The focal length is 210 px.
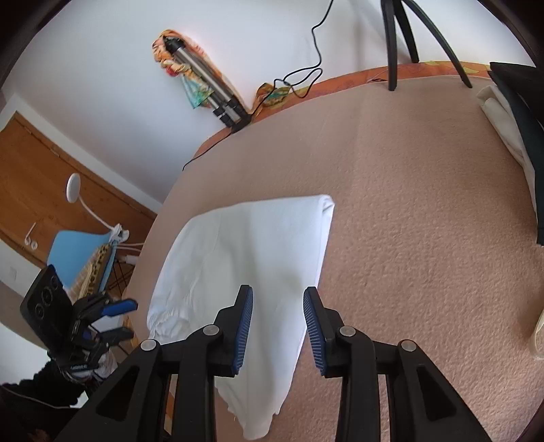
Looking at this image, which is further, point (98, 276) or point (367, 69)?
point (98, 276)

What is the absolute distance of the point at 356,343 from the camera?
0.07 metres

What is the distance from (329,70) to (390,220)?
0.38 m

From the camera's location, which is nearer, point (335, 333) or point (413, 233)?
point (335, 333)

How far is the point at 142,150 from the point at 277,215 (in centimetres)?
102.0

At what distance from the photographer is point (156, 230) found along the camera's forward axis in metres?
0.52

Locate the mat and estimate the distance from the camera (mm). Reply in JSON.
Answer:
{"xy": [424, 204], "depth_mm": 137}

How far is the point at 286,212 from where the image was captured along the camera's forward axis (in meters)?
0.20

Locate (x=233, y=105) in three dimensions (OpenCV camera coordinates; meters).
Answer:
(-0.096, -0.316, 0.426)

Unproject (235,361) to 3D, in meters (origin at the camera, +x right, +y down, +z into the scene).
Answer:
(-0.014, 0.046, 0.067)

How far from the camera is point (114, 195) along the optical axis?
1.33 meters

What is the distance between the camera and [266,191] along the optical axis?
26.5 centimetres

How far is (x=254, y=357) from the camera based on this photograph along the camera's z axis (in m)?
0.16

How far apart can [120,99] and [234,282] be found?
845 millimetres

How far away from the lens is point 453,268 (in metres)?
0.10

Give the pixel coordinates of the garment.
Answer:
(244, 245)

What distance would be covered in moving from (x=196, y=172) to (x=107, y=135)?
81.6 centimetres

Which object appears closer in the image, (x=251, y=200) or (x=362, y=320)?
(x=362, y=320)

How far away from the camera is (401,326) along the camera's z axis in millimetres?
112
